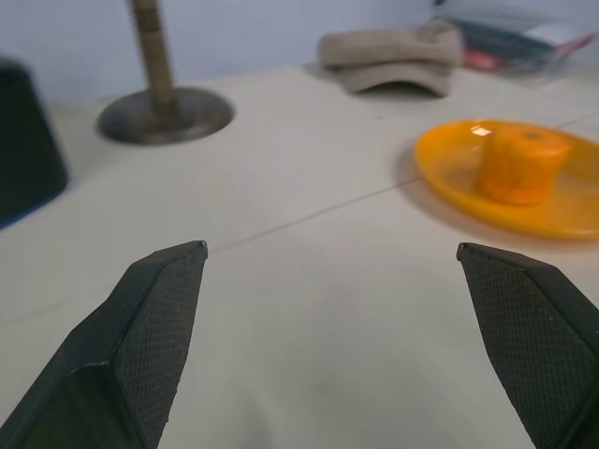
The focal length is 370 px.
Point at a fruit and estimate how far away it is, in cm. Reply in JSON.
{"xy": [522, 163], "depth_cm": 28.3}
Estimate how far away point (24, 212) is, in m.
0.301
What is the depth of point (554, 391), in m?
0.065
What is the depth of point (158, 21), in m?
0.396
